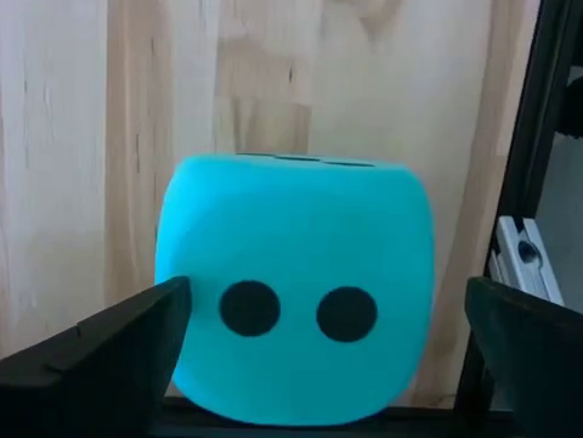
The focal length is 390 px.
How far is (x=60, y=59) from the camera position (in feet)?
0.534

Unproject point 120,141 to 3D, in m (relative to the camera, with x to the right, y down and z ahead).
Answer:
(-0.074, -0.033, 0.171)

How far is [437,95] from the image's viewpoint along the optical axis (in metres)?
0.177

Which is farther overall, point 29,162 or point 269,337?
point 29,162

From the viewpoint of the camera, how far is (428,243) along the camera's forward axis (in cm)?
10.5

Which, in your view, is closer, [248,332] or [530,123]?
[248,332]

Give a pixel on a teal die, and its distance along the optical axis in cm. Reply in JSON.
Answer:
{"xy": [296, 231], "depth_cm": 10.2}

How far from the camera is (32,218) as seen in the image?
0.574ft

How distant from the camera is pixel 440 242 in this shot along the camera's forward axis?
0.628ft

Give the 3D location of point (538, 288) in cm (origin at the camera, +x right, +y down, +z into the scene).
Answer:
(11.6, 3.3, 18.1)

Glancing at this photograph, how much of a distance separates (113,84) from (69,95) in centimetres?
1.9

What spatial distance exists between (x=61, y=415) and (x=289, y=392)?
64 mm

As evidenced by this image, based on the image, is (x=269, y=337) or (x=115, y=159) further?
(x=115, y=159)

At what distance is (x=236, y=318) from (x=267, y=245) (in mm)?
22

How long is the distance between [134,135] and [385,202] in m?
0.120

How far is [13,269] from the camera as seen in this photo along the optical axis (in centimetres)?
17.9

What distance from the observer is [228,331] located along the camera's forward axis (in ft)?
0.347

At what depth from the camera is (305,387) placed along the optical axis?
108 mm
